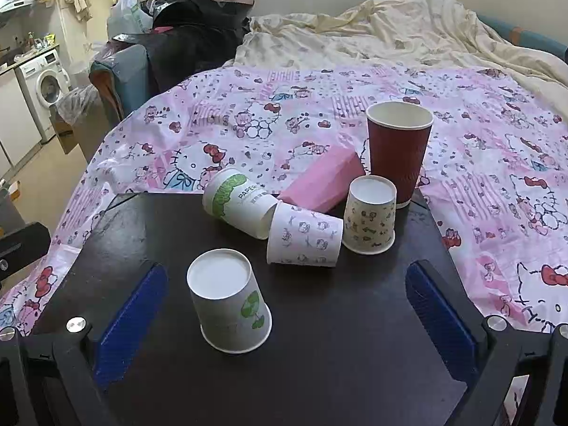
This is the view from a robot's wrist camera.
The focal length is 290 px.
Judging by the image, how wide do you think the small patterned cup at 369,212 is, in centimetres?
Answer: about 5.5 centimetres
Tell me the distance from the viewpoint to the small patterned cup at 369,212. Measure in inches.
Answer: about 11.6 inches
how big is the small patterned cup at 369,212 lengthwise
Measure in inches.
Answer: about 3.6 inches
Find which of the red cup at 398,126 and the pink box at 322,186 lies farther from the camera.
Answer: the pink box
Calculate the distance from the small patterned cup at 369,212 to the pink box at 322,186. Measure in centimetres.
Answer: about 7.6 centimetres
